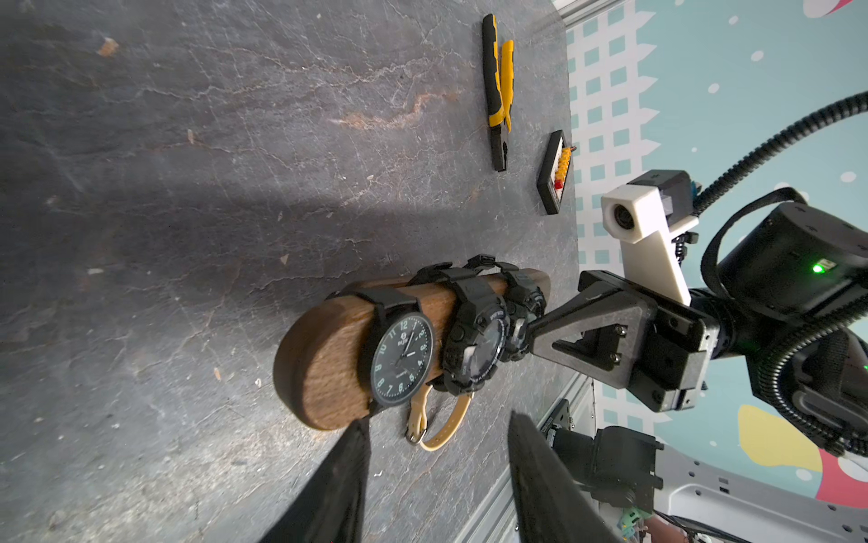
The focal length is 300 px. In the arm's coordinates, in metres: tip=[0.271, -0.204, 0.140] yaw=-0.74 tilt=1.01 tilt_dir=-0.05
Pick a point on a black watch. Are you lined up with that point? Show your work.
Black watch: at (396, 359)
Going straight down, the gripper lands at: (350, 403)
Error right in the image ≈ 0.017 m
Error up in the image ≈ 0.016 m
Image right, in the arm's axes = (cos(yaw), sin(yaw)) = (cos(-0.74), sin(-0.74)) = (0.738, -0.674)
Image up, in the arm's axes = (-sin(yaw), cos(yaw)) = (0.674, 0.738)
Move = error right × image right + error up × image up = 0.017 × (0.738, -0.674) + 0.016 × (0.674, 0.738) = (0.023, 0.000) m
New position = tip + move = (0.271, -0.204) + (0.023, 0.000) = (0.294, -0.204) m
Length of the move = √(0.023² + 0.000²) = 0.023 m
Lined up (within 0.02 m)? 0.023 ≥ 0.02, so no
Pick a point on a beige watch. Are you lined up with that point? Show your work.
Beige watch: at (417, 421)
Going straight down, the gripper lands at: (350, 403)
Error right in the image ≈ 0.114 m
Error up in the image ≈ -0.054 m
Image right, in the arm's axes = (cos(yaw), sin(yaw)) = (cos(-0.74), sin(-0.74)) = (0.738, -0.674)
Image up, in the arm's axes = (-sin(yaw), cos(yaw)) = (0.674, 0.738)
Move = error right × image right + error up × image up = 0.114 × (0.738, -0.674) + (-0.054) × (0.674, 0.738) = (0.048, -0.117) m
New position = tip + move = (0.271, -0.204) + (0.048, -0.117) = (0.319, -0.321) m
Length of the move = √(0.048² + (-0.117)²) = 0.126 m
Lined up (within 0.02 m)? 0.126 ≥ 0.02, so no
